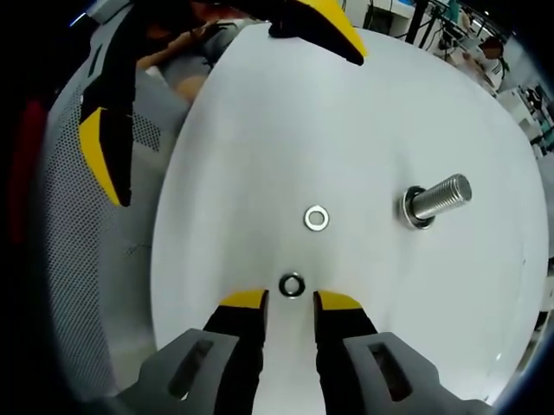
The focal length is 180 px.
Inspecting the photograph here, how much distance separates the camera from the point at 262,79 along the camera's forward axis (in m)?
0.178

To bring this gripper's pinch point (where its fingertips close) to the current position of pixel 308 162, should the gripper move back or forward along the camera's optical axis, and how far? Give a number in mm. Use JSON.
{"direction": "forward", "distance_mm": 24}

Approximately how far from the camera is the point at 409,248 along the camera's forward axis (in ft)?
0.414

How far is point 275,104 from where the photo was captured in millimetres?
167

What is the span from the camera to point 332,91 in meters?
0.167

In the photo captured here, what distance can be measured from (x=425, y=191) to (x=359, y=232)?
6.1cm

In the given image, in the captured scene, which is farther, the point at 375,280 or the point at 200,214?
the point at 200,214

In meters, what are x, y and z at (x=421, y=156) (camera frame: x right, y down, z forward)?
(0.141, -0.057, 0.143)

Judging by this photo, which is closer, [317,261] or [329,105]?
[317,261]

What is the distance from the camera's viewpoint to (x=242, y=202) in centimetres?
14.6

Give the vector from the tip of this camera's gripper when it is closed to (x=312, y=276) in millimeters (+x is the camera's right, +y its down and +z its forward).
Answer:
(18, -14, 4)

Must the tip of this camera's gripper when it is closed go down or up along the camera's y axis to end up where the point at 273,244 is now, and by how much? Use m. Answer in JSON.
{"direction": "up", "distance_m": 0.037}

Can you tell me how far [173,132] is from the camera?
17.4cm

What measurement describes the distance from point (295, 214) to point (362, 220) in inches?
2.09

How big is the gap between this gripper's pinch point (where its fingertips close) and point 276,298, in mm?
10

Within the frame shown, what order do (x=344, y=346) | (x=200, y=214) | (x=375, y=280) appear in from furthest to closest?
(x=200, y=214) > (x=375, y=280) > (x=344, y=346)

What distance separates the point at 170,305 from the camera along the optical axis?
131mm

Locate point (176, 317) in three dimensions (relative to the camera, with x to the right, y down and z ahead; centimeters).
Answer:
(-9.9, 9.9, 12.8)

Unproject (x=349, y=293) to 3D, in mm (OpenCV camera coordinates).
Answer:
(50, 63, 124)

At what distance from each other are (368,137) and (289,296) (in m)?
0.156

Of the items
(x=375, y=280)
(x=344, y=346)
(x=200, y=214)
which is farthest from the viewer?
(x=200, y=214)

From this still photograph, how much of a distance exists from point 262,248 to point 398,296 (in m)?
0.120

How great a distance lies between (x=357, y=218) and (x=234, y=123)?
14.6 centimetres

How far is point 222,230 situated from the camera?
0.466 ft

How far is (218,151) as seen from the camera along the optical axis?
15.9cm

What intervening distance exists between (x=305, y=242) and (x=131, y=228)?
179mm

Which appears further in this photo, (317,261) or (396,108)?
(396,108)
